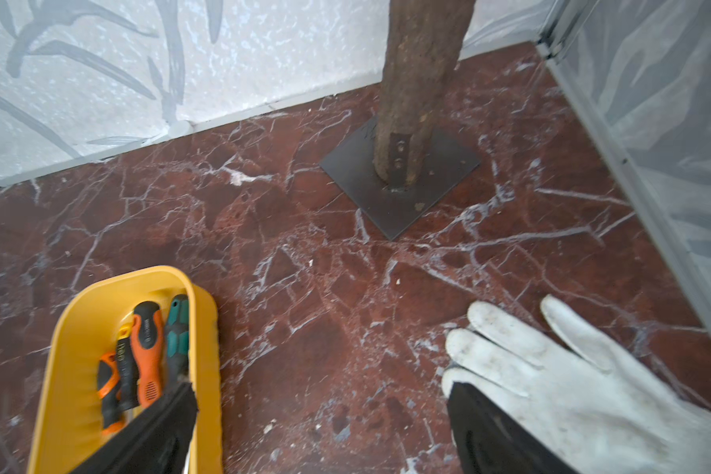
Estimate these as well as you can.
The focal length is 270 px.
> Would lining up on the yellow storage box @ (68, 438) mean heading right?
No
> I want to touch the white work glove @ (585, 398). How should I move, in my own frame? Reply in plain English.
22.3 cm to the right, 12.7 cm down and 8.7 cm forward in the hand's frame.
> According to the camera on the gripper, do we move up or down to point at the yellow storage box @ (68, 438)? Reply in plain English.
Camera frame says down.
